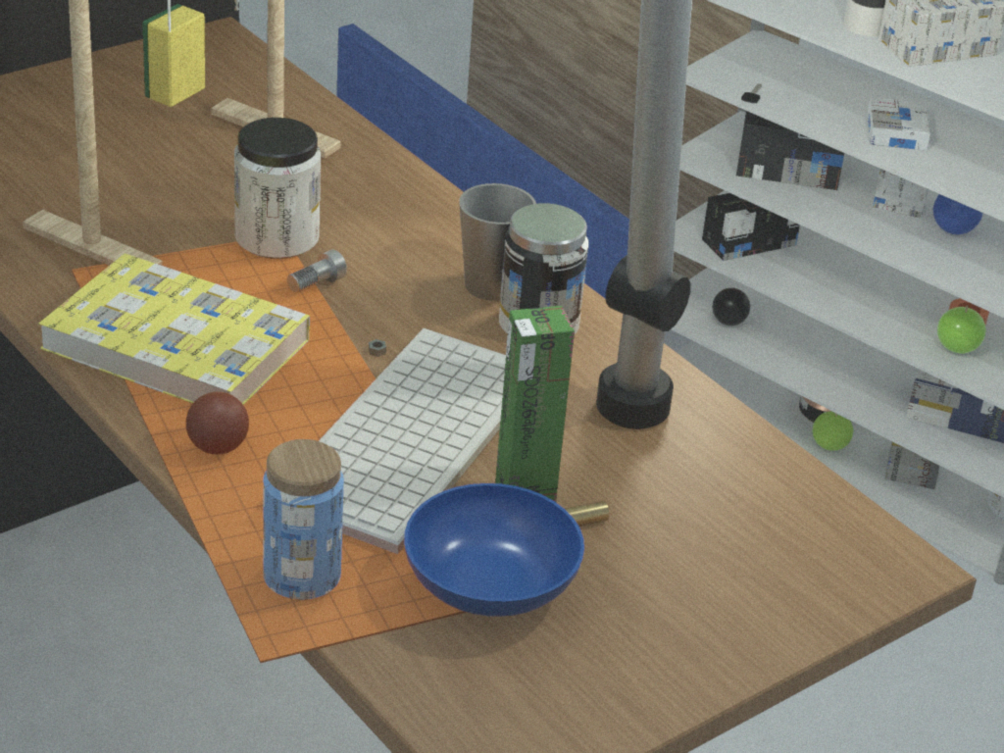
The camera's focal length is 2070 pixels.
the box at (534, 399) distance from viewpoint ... 5.8 feet
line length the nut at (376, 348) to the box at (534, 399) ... 0.9 feet
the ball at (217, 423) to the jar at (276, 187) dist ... 1.1 feet
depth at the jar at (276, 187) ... 6.8 feet
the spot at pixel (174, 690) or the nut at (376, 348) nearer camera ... The nut at (376, 348)
